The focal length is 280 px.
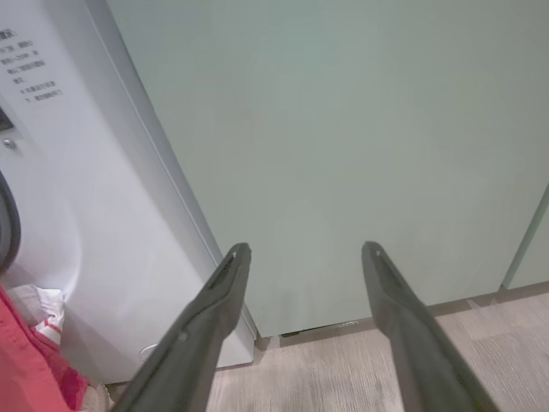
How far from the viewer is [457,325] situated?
496 mm

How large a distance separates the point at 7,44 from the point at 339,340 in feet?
1.930

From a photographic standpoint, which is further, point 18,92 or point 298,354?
point 298,354

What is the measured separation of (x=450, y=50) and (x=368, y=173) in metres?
0.128

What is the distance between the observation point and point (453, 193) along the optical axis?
0.319 m

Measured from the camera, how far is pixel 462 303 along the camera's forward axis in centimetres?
53.1

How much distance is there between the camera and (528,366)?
405 millimetres

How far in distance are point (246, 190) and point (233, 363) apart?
37.4cm

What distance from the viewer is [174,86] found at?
0.808ft

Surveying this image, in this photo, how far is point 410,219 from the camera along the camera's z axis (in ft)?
1.106

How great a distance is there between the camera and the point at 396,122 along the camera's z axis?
268mm

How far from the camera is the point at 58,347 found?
0.382 meters

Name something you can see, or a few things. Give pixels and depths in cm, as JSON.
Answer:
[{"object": "pale green cabinets", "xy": [396, 115], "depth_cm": 26.4}]

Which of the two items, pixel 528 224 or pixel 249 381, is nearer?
pixel 528 224

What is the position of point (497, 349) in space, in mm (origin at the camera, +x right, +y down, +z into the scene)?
(405, 261, 442)

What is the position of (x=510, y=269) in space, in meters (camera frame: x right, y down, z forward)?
(0.394, 0.105, 0.416)

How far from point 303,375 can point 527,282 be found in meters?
0.436

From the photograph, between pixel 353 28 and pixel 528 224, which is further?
pixel 528 224
